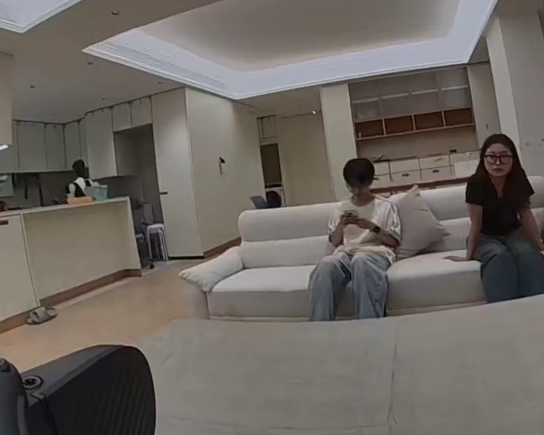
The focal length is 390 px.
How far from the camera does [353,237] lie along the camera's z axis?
97.65 inches

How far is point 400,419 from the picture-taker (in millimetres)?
702

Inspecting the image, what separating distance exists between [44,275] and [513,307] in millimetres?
3955

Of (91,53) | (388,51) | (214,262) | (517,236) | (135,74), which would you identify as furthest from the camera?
(388,51)

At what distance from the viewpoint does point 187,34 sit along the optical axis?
404.6cm

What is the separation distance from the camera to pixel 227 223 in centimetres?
620.9

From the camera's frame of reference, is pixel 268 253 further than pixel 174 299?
No

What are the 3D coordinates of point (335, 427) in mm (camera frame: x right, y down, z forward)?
(104, 429, 731)

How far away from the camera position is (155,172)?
6.038m

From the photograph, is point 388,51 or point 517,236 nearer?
point 517,236

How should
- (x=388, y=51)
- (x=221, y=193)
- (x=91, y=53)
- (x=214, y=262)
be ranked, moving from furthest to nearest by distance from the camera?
(x=221, y=193), (x=388, y=51), (x=91, y=53), (x=214, y=262)

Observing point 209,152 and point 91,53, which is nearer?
point 91,53

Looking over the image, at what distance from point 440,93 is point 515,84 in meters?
2.020

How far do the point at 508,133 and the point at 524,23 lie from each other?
1261mm

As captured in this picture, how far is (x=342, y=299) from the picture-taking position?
7.045ft

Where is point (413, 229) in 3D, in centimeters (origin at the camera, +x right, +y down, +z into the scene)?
(90.5, 9.4, 243.4)

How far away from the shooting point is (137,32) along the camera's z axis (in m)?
3.814

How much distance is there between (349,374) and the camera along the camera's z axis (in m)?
0.937

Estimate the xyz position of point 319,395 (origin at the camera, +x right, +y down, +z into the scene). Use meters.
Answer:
(0.092, 0.418, 0.868)

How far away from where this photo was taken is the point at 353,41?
478.2 centimetres

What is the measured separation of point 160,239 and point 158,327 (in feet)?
9.546

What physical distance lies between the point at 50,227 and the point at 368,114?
456.4cm

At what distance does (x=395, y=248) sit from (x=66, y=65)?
3.657 m
